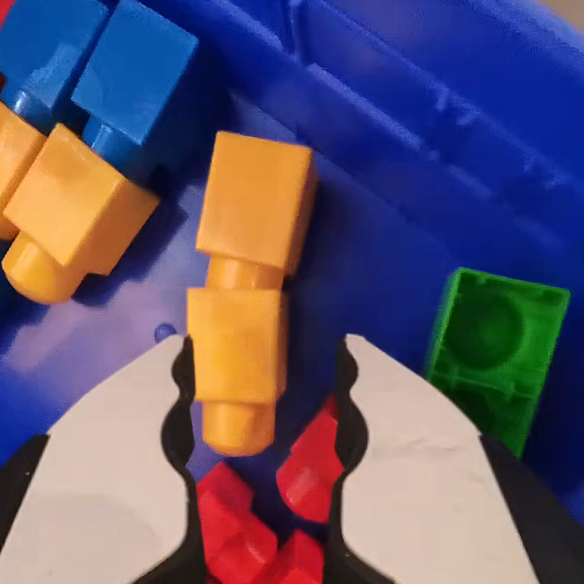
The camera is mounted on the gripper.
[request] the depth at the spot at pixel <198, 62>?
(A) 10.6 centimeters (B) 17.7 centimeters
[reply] B
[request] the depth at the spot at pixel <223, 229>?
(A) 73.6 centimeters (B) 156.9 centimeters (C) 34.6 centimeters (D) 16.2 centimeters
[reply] D
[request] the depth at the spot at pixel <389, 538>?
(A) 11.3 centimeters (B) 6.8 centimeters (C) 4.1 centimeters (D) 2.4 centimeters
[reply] B
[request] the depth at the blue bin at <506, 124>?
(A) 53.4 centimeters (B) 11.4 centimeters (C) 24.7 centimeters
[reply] B
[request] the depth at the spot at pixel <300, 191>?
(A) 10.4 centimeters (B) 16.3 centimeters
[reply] B
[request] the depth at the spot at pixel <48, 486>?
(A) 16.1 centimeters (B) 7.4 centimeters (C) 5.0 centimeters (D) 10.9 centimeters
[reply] B
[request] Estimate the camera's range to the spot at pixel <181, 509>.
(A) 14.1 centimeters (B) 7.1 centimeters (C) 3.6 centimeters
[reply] B
